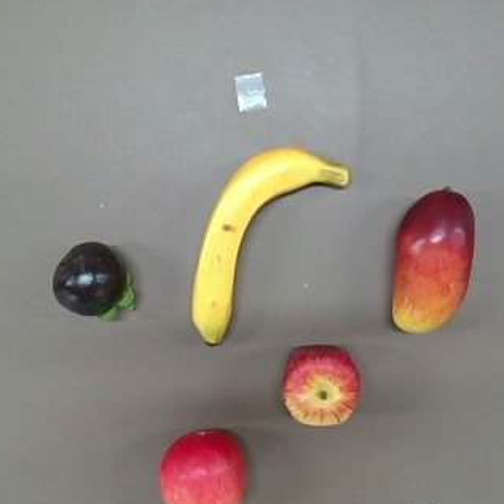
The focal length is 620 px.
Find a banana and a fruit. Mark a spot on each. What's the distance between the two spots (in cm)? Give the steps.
Banana: at (275, 173), depth: about 50.3 cm
Fruit: at (434, 244), depth: about 48.9 cm
Offset across the image: about 13.9 cm
Depth offset = 50.3 - 48.9 = 1.4 cm
Total distance = sqrt(offset across the image^2 + depth offset^2) = sqrt(13.9^2 + 1.4^2) = 14.0 cm
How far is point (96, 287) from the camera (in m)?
0.503
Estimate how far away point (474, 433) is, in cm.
57.1
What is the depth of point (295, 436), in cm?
57.8
